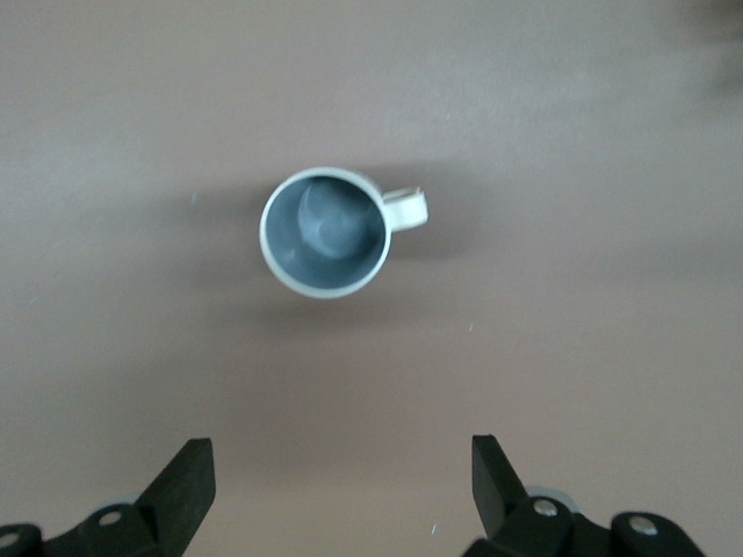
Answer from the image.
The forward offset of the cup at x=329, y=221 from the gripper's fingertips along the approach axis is 222 millimetres.
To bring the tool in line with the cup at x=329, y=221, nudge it left.
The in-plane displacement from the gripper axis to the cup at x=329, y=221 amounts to 25 millimetres to the left and 84 millimetres up.
